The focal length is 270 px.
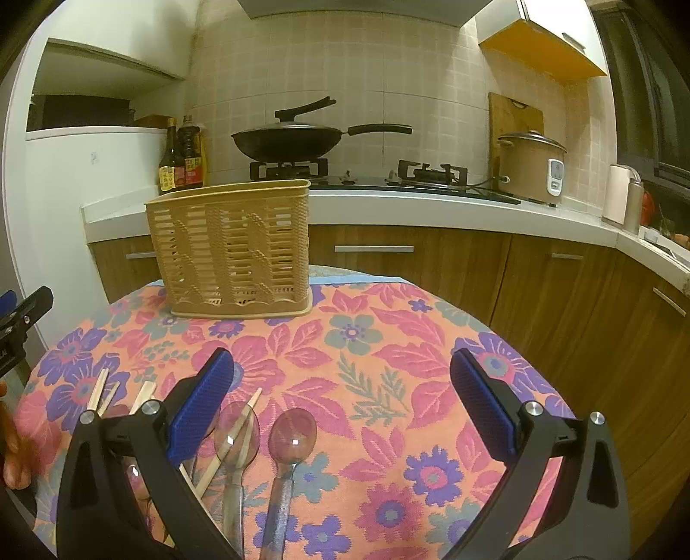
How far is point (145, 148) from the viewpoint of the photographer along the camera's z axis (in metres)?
0.614

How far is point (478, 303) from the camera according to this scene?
55.0cm

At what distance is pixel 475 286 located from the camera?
1.742 ft

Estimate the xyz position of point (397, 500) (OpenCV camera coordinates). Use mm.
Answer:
(34, 137, 120)

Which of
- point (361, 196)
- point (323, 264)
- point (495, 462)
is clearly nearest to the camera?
point (495, 462)

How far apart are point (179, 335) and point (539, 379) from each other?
39.0cm

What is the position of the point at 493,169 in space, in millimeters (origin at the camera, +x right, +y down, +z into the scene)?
(632, -470, 920)

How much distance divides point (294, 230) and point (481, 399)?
0.749 ft

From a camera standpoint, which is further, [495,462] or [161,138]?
[161,138]

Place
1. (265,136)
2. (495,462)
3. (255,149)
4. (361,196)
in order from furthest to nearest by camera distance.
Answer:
(255,149)
(265,136)
(361,196)
(495,462)

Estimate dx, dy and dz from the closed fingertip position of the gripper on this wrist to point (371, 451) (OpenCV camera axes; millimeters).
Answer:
(18, 82, 26)

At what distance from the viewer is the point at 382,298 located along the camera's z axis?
0.343 m

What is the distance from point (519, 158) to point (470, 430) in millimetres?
891

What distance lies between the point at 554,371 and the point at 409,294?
0.808 metres

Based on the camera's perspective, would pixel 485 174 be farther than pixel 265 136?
Yes

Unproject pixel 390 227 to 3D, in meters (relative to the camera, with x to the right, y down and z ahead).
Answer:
(0.083, -0.095, 0.460)

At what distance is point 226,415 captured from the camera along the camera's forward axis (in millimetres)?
174

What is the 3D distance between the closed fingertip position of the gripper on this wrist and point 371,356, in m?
0.123

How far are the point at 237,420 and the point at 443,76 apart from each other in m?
1.226

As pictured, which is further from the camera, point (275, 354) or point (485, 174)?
point (485, 174)

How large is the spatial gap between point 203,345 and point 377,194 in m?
0.360

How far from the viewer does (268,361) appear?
0.234m

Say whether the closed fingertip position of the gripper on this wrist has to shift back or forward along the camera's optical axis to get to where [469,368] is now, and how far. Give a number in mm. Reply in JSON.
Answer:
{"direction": "back", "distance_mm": 44}

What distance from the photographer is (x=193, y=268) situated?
26.3 centimetres

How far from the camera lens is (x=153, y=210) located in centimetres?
22.7

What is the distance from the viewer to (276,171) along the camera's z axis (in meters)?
0.690

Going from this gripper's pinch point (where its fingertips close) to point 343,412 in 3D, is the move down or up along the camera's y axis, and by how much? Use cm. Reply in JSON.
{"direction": "down", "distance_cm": 6.6}
